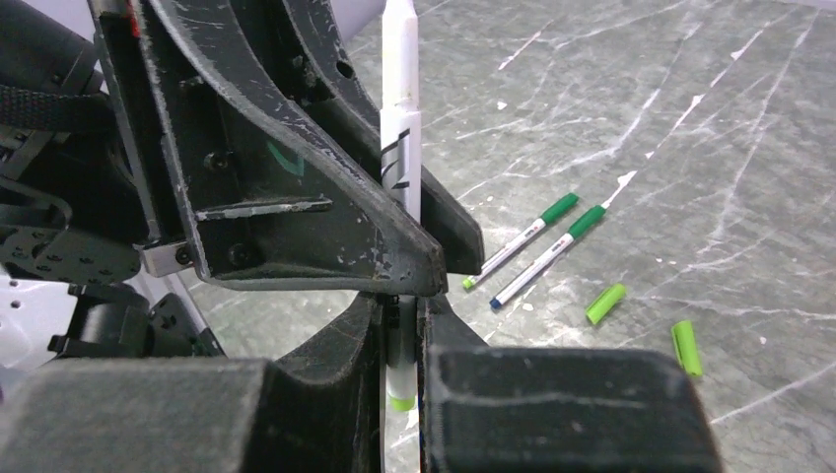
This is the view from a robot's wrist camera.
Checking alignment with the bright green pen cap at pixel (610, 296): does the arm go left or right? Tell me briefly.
Right.
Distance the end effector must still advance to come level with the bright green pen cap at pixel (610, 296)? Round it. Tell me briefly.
Approximately 11 centimeters.
